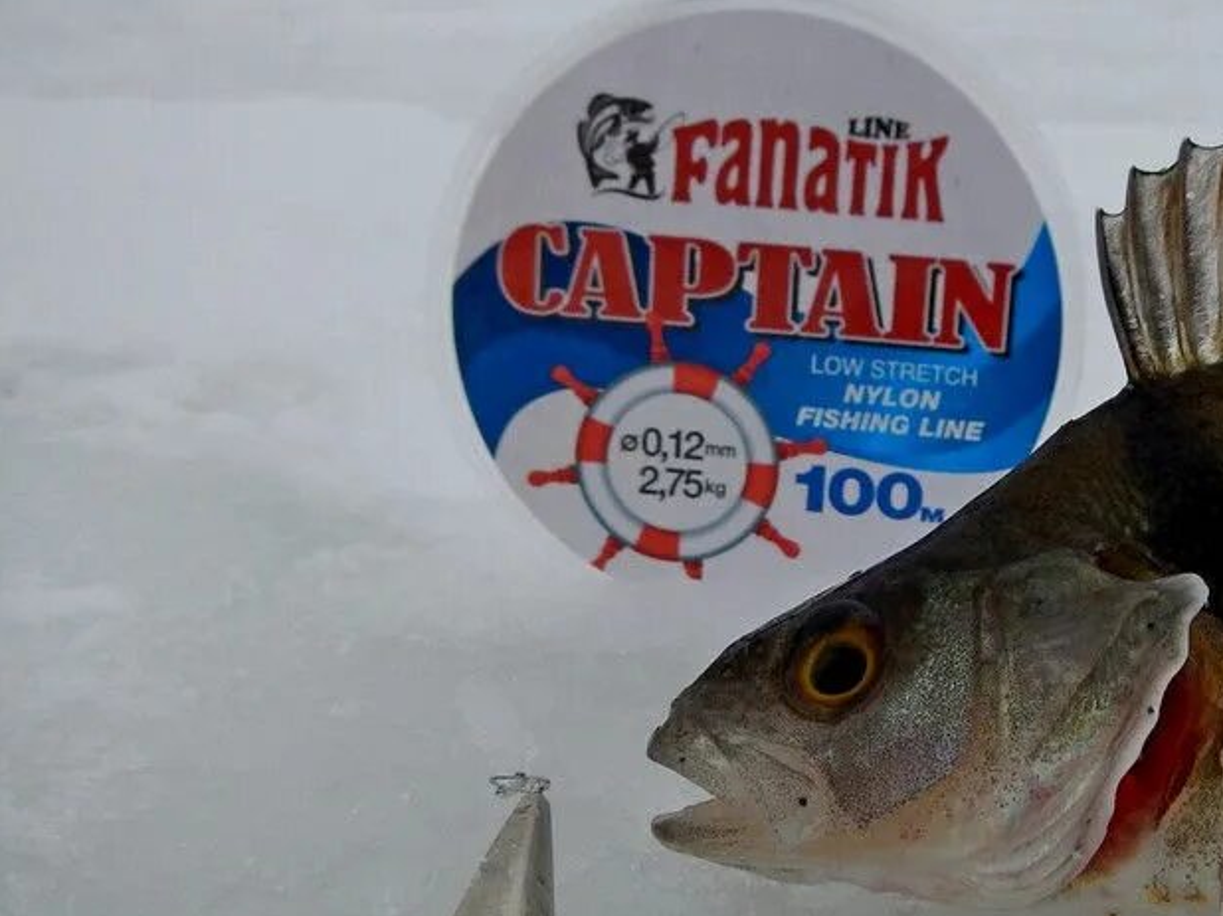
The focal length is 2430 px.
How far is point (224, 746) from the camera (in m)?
0.26
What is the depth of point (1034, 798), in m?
0.21
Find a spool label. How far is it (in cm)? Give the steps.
Pixel: (752, 295)
Edges: (458, 357), (1051, 234)
Span in the image = √((1051 - 458)² + (357 - 234)²) = 606 px
Actual span ≈ 7.6 cm
Distance = focal length · actual span / span in the image = 2430 · 7.6 / 606 = 30.5 cm
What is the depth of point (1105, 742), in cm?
20.7
